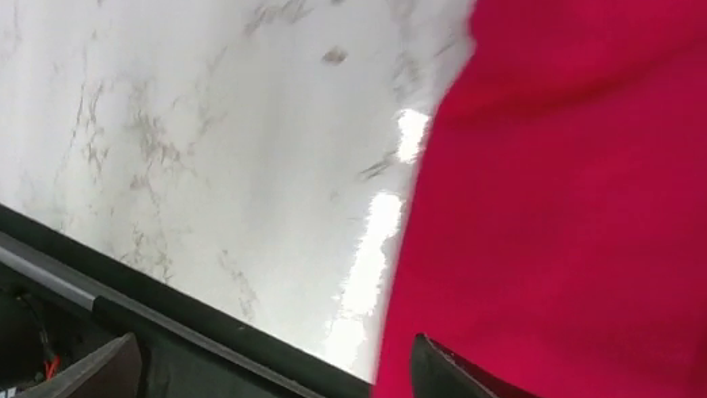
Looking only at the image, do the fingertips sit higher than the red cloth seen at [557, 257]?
no

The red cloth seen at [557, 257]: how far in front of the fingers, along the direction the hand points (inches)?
2.3in

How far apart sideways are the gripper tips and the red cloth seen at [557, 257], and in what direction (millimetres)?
112mm right

